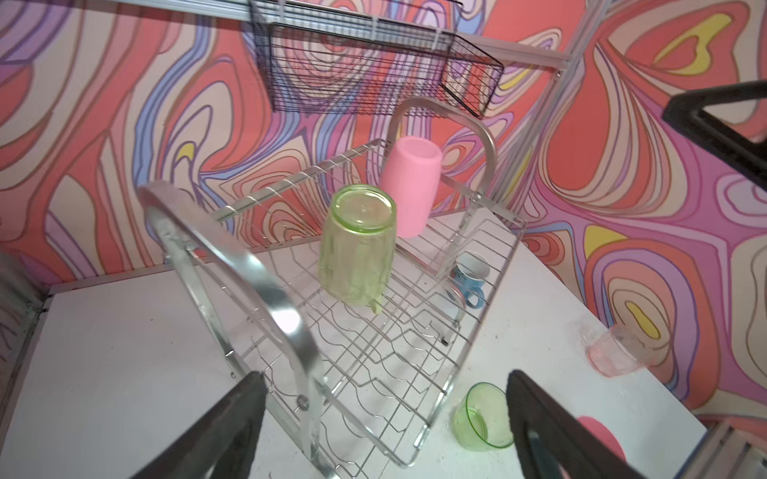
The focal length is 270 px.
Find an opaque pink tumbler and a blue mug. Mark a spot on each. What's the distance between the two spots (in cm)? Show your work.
Opaque pink tumbler: pixel (414, 167), depth ≈ 30.4 cm
Blue mug: pixel (461, 273), depth ≈ 58.6 cm
Difference across the image ≈ 20.1 cm
Depth difference = 58.6 - 30.4 = 28.2 cm
Straight-line distance = √(difference across the image² + depth difference²) = √(20.1² + 28.2²) = 34.6 cm
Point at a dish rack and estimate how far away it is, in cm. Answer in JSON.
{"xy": [344, 62], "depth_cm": 51.2}
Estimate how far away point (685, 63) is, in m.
0.540
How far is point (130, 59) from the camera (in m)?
0.383
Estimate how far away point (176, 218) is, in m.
0.142
